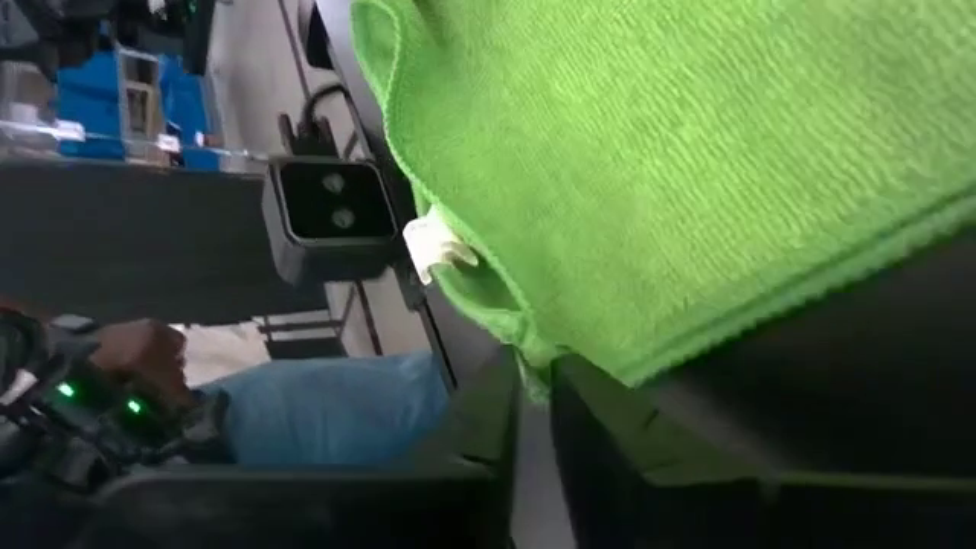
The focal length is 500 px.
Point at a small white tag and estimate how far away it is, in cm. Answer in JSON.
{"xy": [435, 243], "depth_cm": 13.1}
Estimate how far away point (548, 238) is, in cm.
12.6
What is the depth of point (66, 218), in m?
1.714
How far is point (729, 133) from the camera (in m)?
0.096
